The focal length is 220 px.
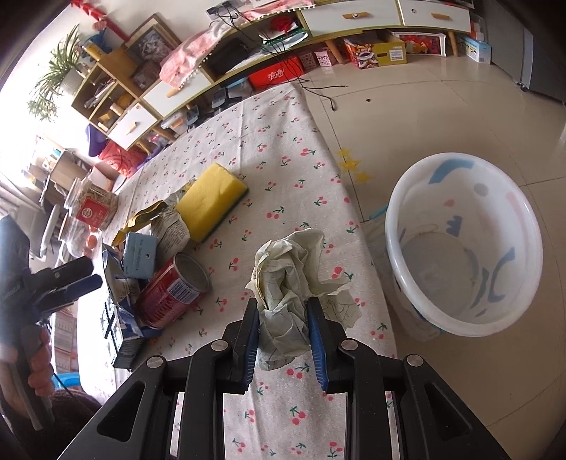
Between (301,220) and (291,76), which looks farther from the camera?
(291,76)

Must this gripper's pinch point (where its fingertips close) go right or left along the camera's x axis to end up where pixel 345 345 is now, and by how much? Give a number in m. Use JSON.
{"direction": "right", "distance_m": 0.023}

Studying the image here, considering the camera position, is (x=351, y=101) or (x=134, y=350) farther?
(x=351, y=101)

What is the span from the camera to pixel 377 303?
16.0cm

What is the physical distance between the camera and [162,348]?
0.754 ft

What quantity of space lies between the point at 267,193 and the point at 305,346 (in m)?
0.177

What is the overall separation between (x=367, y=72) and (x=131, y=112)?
128.3 cm

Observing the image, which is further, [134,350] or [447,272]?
[447,272]

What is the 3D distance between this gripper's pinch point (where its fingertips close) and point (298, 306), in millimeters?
27

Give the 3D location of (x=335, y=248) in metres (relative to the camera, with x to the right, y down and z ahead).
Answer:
(0.045, 0.000, 0.191)

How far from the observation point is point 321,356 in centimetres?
7.3

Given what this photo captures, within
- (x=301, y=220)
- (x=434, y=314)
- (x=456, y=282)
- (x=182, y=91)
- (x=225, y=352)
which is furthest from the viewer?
(x=182, y=91)

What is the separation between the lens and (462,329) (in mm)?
124

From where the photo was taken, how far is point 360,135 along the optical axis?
61.2 cm

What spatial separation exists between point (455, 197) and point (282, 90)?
1.113 ft

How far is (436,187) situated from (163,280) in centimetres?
32.7

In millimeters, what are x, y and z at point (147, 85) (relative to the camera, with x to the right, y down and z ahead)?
(-770, -917, 778)

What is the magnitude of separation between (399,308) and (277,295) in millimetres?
303

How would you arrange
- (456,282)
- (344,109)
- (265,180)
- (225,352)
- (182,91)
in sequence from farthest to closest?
(182,91), (344,109), (456,282), (265,180), (225,352)

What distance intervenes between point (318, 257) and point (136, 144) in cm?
167.4

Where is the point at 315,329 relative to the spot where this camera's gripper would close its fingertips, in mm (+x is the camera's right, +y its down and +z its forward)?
(12, -2, -41)

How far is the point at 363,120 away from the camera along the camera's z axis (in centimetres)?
63.0

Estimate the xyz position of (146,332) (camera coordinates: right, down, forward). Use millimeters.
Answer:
(-167, 101, 212)

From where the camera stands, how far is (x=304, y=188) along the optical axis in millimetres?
226

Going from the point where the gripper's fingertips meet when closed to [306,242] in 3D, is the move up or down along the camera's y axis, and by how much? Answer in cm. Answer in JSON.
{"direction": "up", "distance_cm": 4.0}

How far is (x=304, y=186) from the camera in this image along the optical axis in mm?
226

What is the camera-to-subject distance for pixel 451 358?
33.0 centimetres
